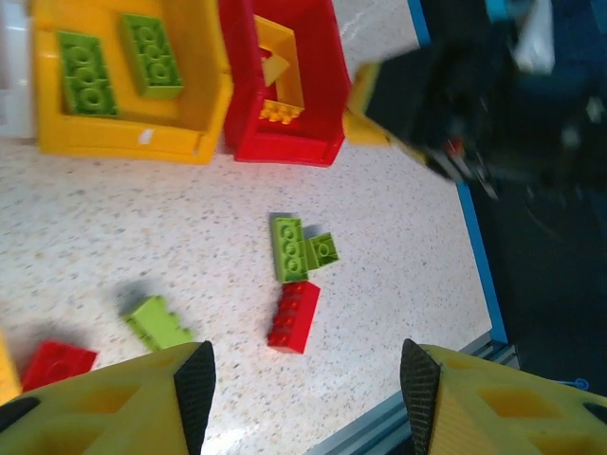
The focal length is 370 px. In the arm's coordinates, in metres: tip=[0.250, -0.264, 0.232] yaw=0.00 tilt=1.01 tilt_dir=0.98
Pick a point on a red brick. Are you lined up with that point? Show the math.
Red brick: at (294, 318)
Where the gripper would land if it went straight down: (97, 350)
Gap right in the image ≈ 0.148 m
Gap up in the image ≈ 0.028 m
Image right, in the arm's axes = (cos(yaw), sin(yaw)) = (cos(0.00), sin(0.00)) = (1.000, 0.000)
Image up, in the arm's axes = (-sin(yaw), cos(yaw)) = (0.000, 1.000)
Move = gap right * image right + gap up * image up = 0.148 * (1.000, 0.000) + 0.028 * (0.000, 1.000) = (0.148, 0.028) m
New position = tip + move = (0.250, -0.264) + (0.148, 0.028) = (0.398, -0.236) m
Length of the move = sqrt(0.148^2 + 0.028^2) = 0.151 m
Lined up (within 0.02 m)? 0.151 >= 0.02, so no
